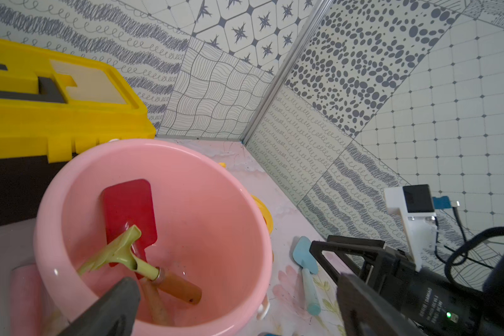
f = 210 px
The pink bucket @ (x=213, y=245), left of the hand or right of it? I'd say left.
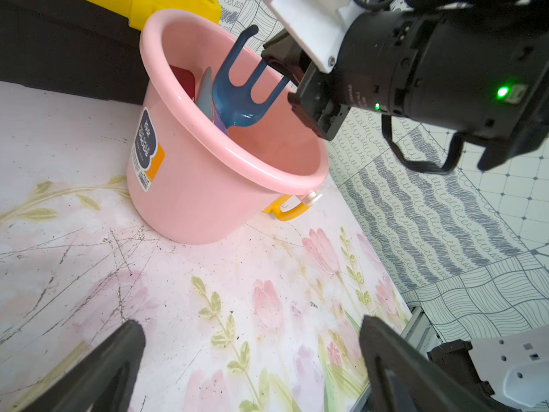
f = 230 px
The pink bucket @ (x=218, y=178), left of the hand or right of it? I'd say left.
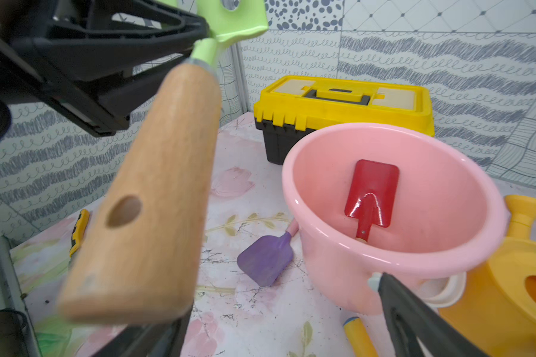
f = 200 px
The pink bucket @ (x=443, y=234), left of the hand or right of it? I'd say right.
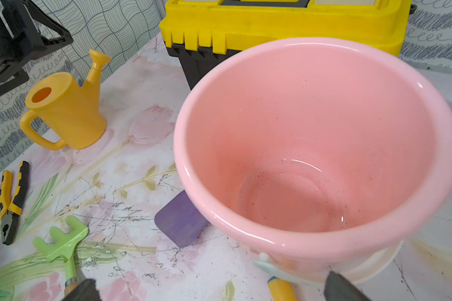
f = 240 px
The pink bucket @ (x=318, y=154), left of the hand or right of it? I'd say right.
